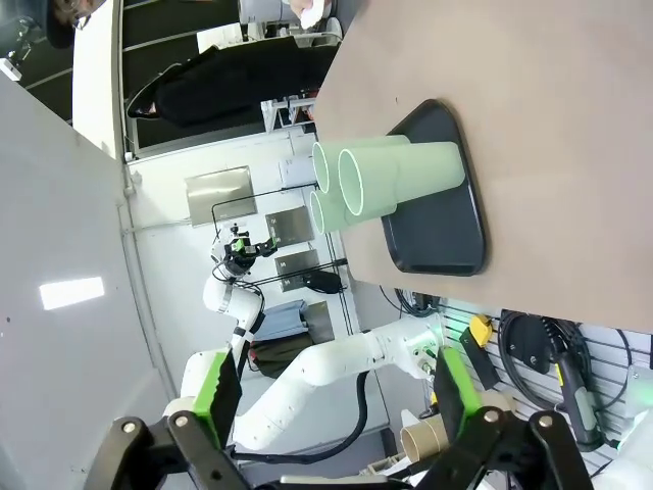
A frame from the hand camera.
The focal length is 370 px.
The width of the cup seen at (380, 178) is 7.2 cm.
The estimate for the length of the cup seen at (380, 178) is 17.1 cm.
